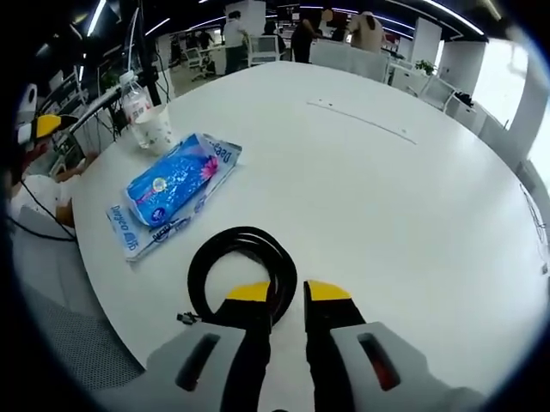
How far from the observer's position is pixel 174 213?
199 mm

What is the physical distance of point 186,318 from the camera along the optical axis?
0.125 meters

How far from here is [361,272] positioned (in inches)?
6.57

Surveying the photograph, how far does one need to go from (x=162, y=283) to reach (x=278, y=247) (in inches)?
5.31

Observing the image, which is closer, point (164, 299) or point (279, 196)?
point (164, 299)

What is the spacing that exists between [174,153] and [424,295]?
371mm

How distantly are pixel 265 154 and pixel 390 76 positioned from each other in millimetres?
2909

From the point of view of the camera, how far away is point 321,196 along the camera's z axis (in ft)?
0.743

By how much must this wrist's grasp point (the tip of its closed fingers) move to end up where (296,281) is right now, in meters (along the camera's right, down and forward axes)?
(0.001, 0.017, 0.026)

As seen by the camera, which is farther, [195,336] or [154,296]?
[154,296]

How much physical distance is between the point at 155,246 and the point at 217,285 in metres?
0.097

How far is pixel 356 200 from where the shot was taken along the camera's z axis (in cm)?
22.4

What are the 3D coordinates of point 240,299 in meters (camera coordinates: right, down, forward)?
(-0.021, 0.049, 0.080)

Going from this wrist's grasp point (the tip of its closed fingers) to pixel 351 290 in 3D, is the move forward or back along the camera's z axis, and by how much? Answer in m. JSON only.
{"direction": "forward", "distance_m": 0.028}

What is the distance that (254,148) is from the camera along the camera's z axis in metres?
0.286

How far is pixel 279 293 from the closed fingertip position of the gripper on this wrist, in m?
0.033

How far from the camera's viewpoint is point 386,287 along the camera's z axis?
0.154m

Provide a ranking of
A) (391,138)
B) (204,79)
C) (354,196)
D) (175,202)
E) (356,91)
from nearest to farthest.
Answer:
1. (175,202)
2. (354,196)
3. (391,138)
4. (356,91)
5. (204,79)

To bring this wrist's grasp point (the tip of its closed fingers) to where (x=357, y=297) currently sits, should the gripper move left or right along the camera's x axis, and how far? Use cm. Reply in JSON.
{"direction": "right", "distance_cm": 6.2}

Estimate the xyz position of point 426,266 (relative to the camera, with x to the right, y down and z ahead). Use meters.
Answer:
(0.178, 0.081, 0.163)

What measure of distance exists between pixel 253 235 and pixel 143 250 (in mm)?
139

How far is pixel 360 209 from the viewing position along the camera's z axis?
21.5 cm

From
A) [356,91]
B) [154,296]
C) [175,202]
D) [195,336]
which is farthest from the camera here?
[356,91]

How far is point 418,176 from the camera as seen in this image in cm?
25.9

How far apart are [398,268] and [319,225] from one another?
0.108 m

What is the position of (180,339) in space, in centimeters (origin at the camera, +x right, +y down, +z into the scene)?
(-3.9, 5.3, 4.6)

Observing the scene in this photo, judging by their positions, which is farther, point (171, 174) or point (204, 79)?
point (204, 79)
